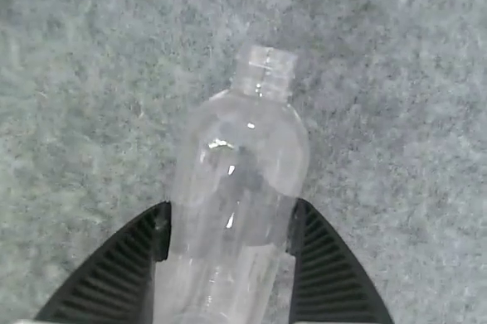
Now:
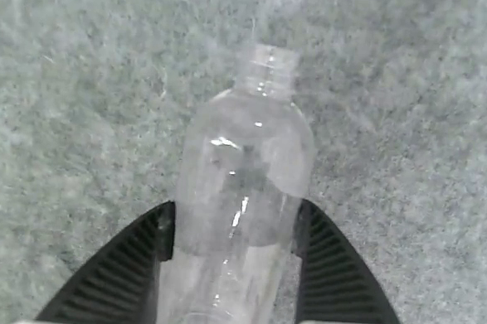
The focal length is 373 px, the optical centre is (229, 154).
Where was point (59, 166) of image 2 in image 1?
[57, 184]
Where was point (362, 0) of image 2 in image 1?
[296, 25]
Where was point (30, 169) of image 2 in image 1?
[31, 189]
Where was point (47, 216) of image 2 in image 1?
[48, 230]
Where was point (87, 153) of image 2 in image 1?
[80, 171]
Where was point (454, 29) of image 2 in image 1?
[374, 41]
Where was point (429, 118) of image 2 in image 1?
[366, 115]
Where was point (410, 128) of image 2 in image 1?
[351, 124]
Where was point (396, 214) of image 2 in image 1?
[352, 200]
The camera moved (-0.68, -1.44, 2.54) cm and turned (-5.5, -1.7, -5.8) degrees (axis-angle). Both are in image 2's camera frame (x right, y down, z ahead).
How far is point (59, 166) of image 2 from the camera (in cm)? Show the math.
Match in image 1: (57, 184)
Lens distortion: small
Without the rotation = (57, 184) rotated by (5.5, 1.7, 5.8) degrees = (70, 131)
Parallax in y = 131 - 166 = -35 px
Pixels from centre = 131 - 154 = -23 px
Depth = (focal length × move down - pixels from centre × move ahead) / parallax = (373 × (-1.44) - (-23) × 2.54) / (-35) = (-537.12 - (-58.42)) / (-35) = -478.7 / (-35) = 13.7 cm
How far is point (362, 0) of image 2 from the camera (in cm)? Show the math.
Match in image 1: (296, 25)
Lens distortion: small
Without the rotation = (296, 25) rotated by (5.5, 1.7, 5.8) degrees = (325, -9)
Parallax in x = 325 - 362 = -37 px
Pixels from centre = 325 - 229 = 96 px
Depth = (focal length × move right - pixels from centre × move ahead) / parallax = (373 × (-0.68) - 96 × 2.54) / (-37) = (-253.64 - 243.84) / (-37) = -497.48 / (-37) = 13.4 cm
